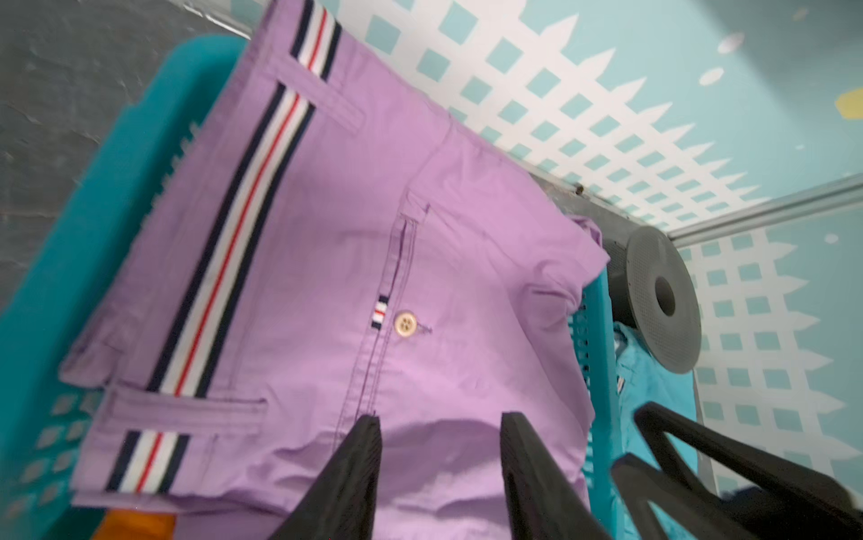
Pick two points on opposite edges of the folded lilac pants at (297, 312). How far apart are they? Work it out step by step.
Actual span ≈ 30.6 cm
Opposite edges: (143, 222), (583, 479)
Apparent span = sqrt((583 - 143)^2 + (479 - 222)^2) = 510 px
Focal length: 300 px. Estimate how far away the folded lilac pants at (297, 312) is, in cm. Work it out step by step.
Distance from the camera = focal length * actual span / apparent span = 300 * 30.6 / 510 = 18.0 cm
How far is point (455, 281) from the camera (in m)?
0.215
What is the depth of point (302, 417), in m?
0.158
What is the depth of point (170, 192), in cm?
13.9
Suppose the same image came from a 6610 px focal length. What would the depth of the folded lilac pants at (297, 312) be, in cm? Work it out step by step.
Distance from the camera = focal length * actual span / apparent span = 6610 * 30.6 / 510 = 396.6 cm
